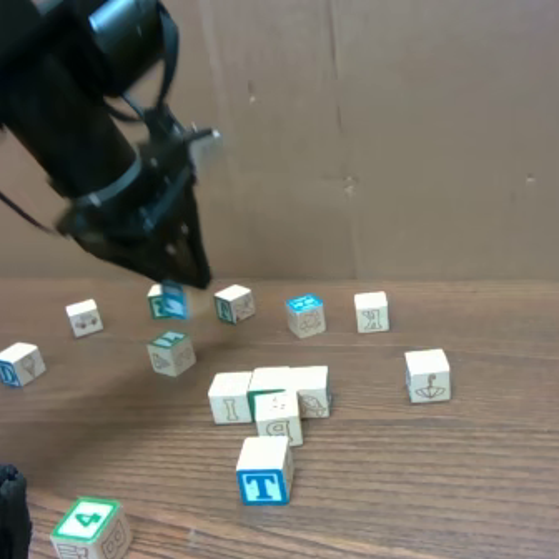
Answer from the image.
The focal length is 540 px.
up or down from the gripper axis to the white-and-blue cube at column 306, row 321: Down.
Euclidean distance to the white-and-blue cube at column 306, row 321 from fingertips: 17.2 inches.
